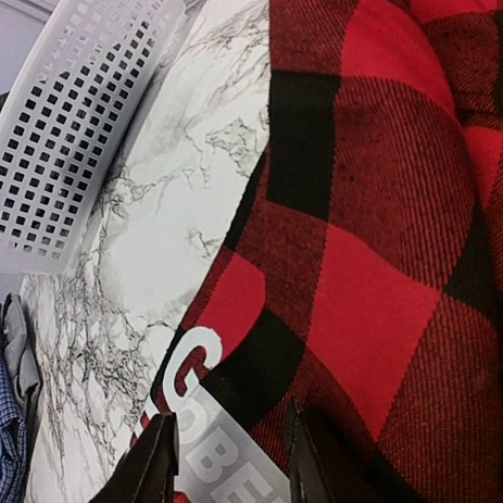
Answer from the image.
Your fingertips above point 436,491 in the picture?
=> yes
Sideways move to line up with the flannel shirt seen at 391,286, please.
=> right by 4 cm
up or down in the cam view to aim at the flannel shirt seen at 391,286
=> up
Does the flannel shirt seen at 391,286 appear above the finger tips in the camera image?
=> yes
